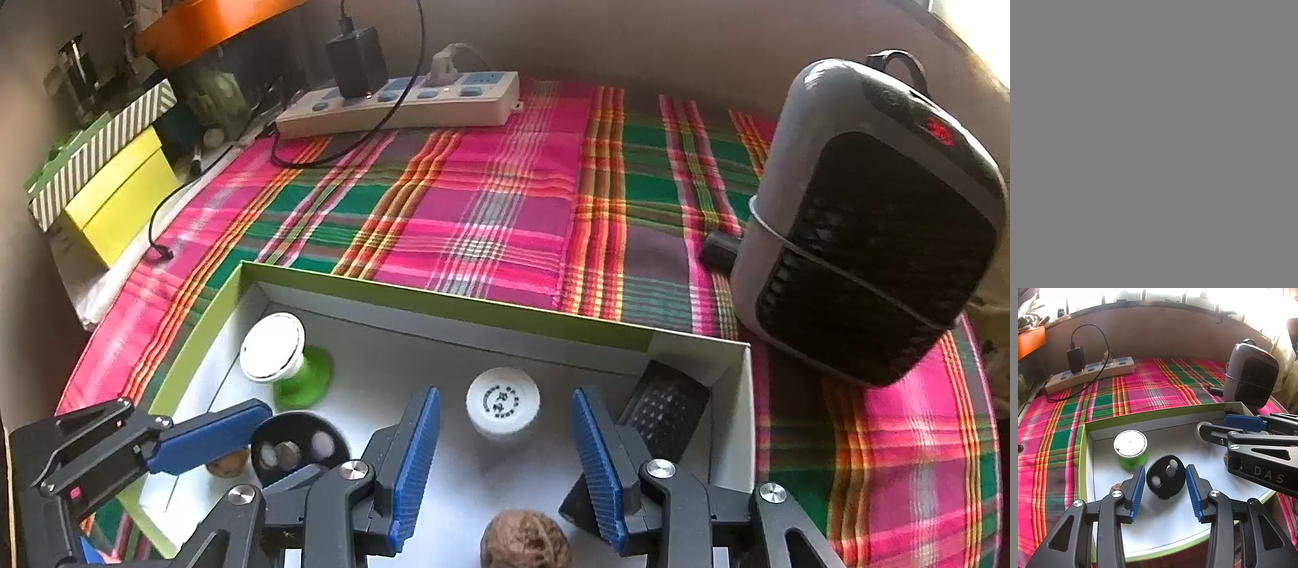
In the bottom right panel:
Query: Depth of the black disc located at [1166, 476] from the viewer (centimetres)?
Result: 11.5 centimetres.
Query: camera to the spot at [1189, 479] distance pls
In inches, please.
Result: Roughly 4.0 inches.
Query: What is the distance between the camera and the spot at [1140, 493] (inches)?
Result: Somewhere near 3.7 inches.
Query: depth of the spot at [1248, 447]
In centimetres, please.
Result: The depth is 6.8 centimetres.
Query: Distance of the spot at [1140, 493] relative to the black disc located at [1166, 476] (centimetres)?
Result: I get 3.1 centimetres.
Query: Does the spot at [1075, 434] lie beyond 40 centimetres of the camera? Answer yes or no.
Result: no
